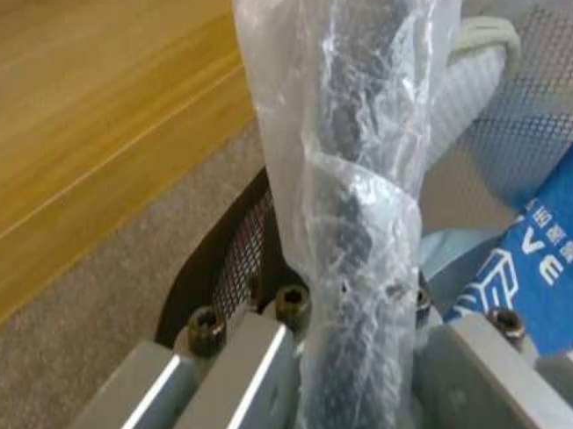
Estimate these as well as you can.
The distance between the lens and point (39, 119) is 37 centimetres.
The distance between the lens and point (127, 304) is 42 centimetres.
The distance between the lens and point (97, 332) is 40 centimetres.
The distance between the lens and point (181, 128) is 44 centimetres.
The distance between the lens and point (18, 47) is 40 centimetres.
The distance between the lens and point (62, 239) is 39 centimetres.
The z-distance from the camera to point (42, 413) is 36 centimetres.
